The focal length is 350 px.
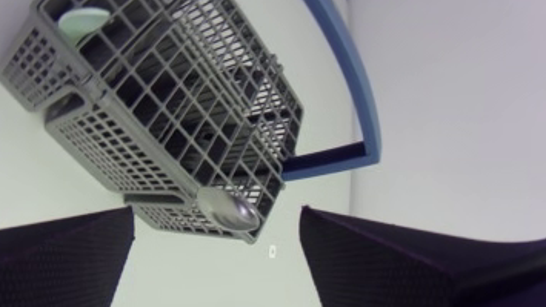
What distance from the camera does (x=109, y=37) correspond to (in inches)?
7.29

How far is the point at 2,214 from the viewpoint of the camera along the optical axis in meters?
0.200

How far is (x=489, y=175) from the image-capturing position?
0.567 m

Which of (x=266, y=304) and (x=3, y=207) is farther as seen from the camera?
(x=266, y=304)

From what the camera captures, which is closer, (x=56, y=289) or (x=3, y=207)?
(x=56, y=289)

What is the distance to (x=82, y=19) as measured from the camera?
0.153m

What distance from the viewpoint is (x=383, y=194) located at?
68.9 cm

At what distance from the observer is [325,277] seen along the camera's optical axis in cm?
10.1

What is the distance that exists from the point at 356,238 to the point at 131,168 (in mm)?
183

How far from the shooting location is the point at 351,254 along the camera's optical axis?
0.084 meters

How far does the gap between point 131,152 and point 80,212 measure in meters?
0.102

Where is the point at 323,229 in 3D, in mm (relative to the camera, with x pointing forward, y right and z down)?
(99, 15, 22)

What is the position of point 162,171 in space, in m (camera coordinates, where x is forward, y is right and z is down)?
(0.212, -0.069, 0.012)

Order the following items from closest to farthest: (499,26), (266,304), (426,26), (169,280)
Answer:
(169,280) < (266,304) < (499,26) < (426,26)

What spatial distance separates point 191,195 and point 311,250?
0.438 feet

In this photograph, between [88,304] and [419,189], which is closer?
[88,304]

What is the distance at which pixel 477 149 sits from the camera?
0.594 meters

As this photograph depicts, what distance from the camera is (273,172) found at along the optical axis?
0.919 feet

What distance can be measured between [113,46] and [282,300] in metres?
0.432

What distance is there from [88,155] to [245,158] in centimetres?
12.2

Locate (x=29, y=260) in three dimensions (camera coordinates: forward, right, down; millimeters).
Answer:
(50, -43, 21)

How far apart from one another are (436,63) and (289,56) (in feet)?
1.159

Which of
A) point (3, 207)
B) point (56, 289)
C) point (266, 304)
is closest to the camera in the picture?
point (56, 289)
